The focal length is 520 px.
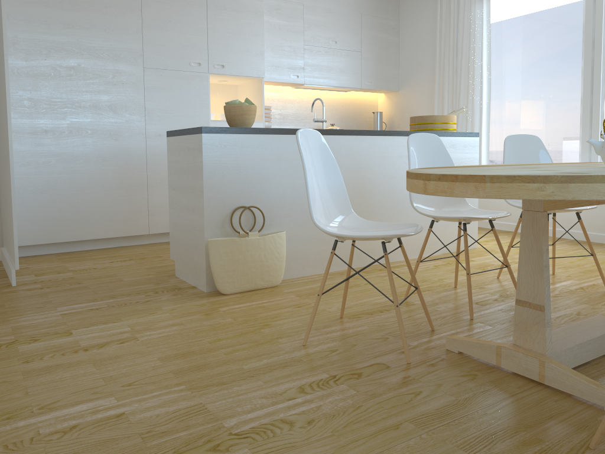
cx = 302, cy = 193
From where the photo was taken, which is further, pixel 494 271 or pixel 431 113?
pixel 431 113

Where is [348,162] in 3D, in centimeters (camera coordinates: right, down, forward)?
(31, -21, 353)

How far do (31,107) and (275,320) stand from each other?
2.83m

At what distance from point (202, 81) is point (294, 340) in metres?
3.22

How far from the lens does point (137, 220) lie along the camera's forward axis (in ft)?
15.0

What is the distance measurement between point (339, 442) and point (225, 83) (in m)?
4.53

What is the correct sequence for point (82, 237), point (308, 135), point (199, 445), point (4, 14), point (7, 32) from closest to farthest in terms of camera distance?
point (199, 445), point (308, 135), point (4, 14), point (7, 32), point (82, 237)

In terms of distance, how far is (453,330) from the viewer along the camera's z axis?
233 cm

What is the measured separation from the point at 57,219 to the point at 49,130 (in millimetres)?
710

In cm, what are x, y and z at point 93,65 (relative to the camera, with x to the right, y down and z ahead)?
(-172, -106, 430)

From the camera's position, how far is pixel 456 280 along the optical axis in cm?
304

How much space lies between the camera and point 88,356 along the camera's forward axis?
2.07 metres

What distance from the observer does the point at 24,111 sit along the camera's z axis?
404 centimetres

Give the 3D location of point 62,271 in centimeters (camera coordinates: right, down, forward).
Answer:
(-166, 53, 363)

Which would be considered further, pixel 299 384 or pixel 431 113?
pixel 431 113

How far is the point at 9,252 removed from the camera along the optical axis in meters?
3.59

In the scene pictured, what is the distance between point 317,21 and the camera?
5722 mm

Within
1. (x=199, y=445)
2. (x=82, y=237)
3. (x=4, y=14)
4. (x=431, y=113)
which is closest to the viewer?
(x=199, y=445)

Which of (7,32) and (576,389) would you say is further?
(7,32)

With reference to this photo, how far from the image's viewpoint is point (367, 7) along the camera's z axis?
609 cm

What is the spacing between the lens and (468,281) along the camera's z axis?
8.28ft

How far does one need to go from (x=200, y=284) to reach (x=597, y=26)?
13.0ft

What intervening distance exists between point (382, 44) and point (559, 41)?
205 cm
